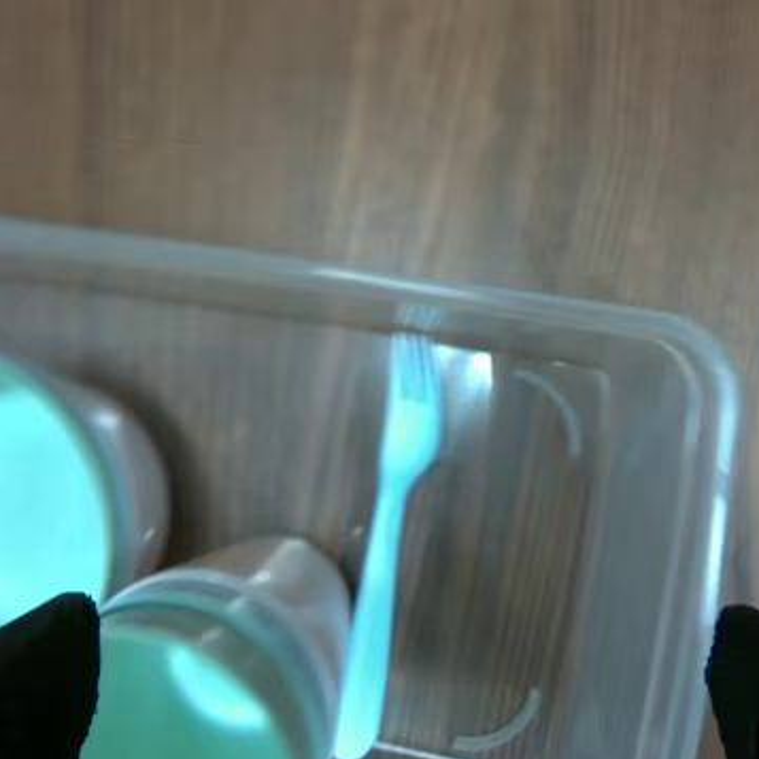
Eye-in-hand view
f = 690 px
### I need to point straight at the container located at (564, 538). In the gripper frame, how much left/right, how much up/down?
2.3 in right; 3.6 in down.

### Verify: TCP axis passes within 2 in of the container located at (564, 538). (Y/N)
N.

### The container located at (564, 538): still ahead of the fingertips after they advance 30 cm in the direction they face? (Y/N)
N.

